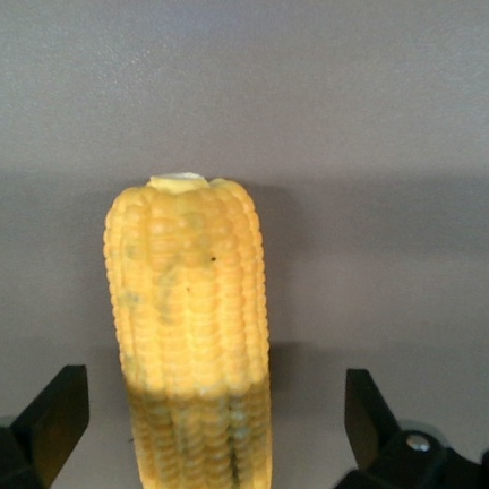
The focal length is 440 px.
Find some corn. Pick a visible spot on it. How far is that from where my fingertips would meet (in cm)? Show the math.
Where the fingertips would meet: at (220, 378), depth: about 16.4 cm
Corn: at (182, 239), depth: about 11.8 cm
Forward = object depth - fingertip depth = 11.8 - 16.4 = -4.6 cm
Right of the fingertips: about -0.7 cm
Down from the fingertips: about -5.4 cm
Straight-line distance = sqrt(forward^2 + right^2 + down^2) = sqrt((-4.6)^2 + (-0.7)^2 + (-5.4)^2) = 7.1 cm
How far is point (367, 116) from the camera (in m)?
0.154
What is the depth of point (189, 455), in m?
0.132
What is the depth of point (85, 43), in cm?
15.1
